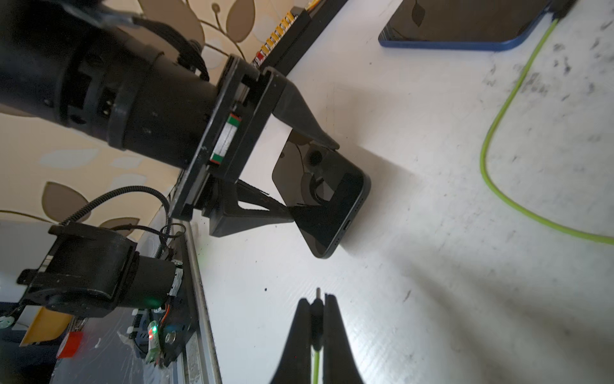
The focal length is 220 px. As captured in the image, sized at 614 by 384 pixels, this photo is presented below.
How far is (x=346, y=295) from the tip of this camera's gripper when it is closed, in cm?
8.1

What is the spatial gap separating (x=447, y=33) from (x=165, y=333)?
1.501ft

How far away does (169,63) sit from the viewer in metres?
0.131

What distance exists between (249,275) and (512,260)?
0.750 ft

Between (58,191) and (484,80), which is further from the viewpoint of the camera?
(58,191)

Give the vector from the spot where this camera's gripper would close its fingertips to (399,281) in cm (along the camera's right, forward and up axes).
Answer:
(6.0, 5.3, -0.9)

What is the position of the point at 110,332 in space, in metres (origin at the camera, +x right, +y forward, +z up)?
(-0.409, 0.434, -0.273)

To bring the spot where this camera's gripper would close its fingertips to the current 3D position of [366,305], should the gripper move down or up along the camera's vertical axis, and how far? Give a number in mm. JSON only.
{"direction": "down", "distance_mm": 28}

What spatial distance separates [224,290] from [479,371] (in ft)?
0.813

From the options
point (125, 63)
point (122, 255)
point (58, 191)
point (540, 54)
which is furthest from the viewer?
point (58, 191)

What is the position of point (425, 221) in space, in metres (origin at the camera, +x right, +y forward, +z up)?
(0.081, 0.153, -0.022)

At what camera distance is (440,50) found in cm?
20.9

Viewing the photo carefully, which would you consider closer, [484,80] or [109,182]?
[484,80]

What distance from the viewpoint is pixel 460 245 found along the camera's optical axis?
0.135 metres

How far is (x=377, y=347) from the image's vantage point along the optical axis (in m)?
0.141

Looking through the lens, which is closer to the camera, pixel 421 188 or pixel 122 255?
pixel 421 188

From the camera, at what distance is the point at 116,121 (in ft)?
0.375

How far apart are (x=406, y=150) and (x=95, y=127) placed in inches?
8.32

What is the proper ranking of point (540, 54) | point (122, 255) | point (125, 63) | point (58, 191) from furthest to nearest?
point (58, 191), point (122, 255), point (540, 54), point (125, 63)

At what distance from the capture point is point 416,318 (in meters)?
0.134

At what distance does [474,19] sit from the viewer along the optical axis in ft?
0.628

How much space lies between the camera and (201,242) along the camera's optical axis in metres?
0.353

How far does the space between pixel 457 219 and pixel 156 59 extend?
208 mm

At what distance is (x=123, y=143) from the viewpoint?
0.124 m

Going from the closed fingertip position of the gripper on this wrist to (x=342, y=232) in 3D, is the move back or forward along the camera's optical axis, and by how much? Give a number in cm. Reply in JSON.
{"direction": "forward", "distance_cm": 8.5}

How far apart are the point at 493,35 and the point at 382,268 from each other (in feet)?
0.642

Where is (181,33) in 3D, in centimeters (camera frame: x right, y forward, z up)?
(-28.7, 47.2, 31.8)
